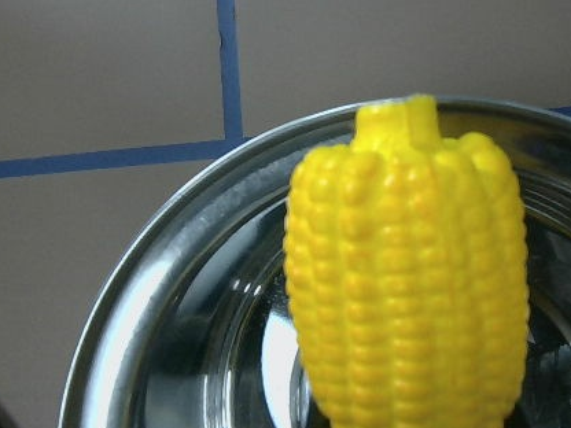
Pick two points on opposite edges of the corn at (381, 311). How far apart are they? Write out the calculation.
Actual size ≈ 5.1 cm
Edges: (292, 314), (527, 308)
Apparent size = √((527 - 292)² + (314 - 308)²) = 235 px
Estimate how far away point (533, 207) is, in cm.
23.6
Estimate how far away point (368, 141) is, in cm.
13.4
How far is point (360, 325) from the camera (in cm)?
12.9
